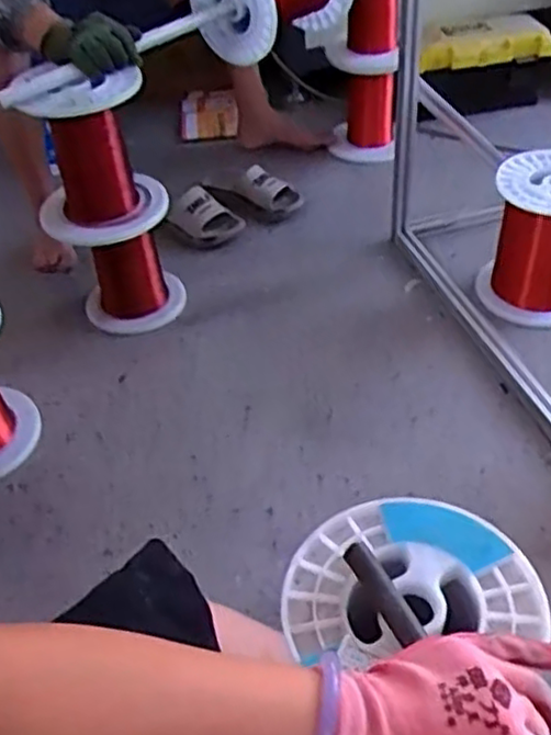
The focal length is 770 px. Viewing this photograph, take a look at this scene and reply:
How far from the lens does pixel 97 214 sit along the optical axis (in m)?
1.321

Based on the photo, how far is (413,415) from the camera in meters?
1.198

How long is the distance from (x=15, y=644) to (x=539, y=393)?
3.439 ft

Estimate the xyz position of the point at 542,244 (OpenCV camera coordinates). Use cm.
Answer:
(45.3, -20.9, 129.8)

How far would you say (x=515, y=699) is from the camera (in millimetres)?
416

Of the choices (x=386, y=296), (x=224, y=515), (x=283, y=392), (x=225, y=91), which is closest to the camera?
(x=224, y=515)

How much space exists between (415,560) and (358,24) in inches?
54.41

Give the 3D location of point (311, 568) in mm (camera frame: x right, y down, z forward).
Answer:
(25, 139, 528)

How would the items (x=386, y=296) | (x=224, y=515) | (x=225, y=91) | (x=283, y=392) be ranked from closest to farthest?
(x=224, y=515), (x=283, y=392), (x=386, y=296), (x=225, y=91)

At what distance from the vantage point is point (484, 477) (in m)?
1.116

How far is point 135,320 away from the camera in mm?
1404

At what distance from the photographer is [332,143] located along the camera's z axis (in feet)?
5.894

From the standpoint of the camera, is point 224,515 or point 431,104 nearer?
point 224,515

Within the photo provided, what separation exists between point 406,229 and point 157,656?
4.033 feet

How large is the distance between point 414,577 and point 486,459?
65.8 cm

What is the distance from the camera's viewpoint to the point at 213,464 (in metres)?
1.195

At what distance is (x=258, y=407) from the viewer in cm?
127.0

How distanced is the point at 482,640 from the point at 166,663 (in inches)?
7.28

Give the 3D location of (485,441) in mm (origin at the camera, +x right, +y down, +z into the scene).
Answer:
(317, 112, 1155)

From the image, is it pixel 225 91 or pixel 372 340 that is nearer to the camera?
pixel 372 340

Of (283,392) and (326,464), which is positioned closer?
(326,464)

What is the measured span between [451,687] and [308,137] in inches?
80.78

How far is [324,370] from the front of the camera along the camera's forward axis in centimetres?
131.4
